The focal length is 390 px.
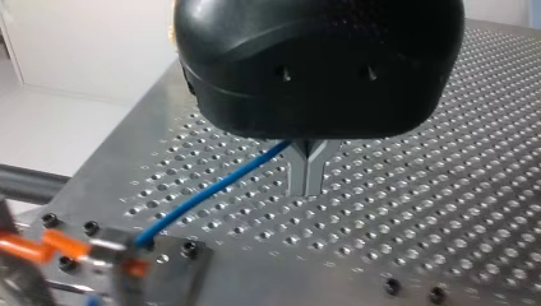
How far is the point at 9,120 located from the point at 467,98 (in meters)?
1.563

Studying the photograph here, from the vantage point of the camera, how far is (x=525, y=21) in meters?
1.078

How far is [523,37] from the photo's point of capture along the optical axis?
71.2cm

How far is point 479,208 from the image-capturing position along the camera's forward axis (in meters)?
0.340

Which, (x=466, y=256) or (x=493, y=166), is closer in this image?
(x=466, y=256)

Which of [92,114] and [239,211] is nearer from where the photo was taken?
[239,211]

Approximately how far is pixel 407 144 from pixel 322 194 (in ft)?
0.423

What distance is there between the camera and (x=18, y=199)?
346 millimetres

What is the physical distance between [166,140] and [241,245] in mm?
141

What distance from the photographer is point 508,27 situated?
748 millimetres

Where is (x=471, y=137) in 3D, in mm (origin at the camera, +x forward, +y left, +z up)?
(428, -216, 31)

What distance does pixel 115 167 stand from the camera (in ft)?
1.083

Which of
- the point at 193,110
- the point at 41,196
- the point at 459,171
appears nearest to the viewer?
the point at 41,196

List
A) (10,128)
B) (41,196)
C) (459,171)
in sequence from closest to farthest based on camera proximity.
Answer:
(41,196)
(459,171)
(10,128)

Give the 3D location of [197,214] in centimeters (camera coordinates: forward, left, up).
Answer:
(29.9, 6.0, -3.8)

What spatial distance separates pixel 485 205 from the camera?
0.344m

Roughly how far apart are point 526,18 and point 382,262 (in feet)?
3.641

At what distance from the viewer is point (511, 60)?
61.5 cm

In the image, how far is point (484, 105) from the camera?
48.8 centimetres

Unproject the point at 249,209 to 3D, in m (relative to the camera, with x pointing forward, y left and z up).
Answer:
(0.310, 0.020, -0.036)

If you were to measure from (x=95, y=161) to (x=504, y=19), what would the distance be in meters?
1.182

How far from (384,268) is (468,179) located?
0.151m
